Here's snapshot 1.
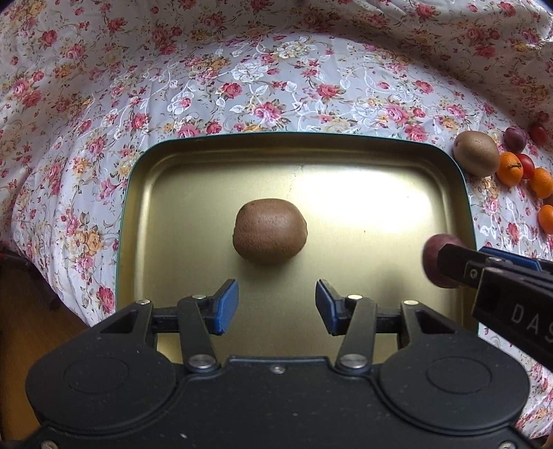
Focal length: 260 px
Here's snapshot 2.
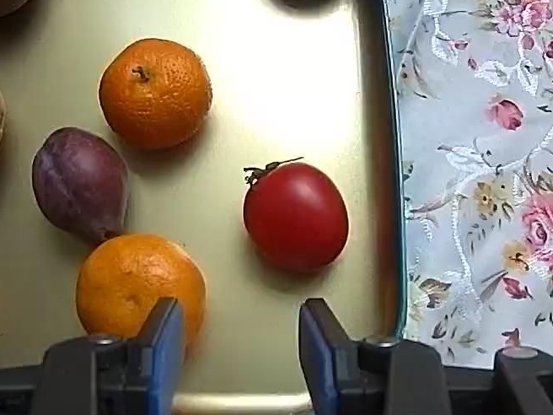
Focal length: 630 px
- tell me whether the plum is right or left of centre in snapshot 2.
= left
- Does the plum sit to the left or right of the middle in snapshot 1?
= right
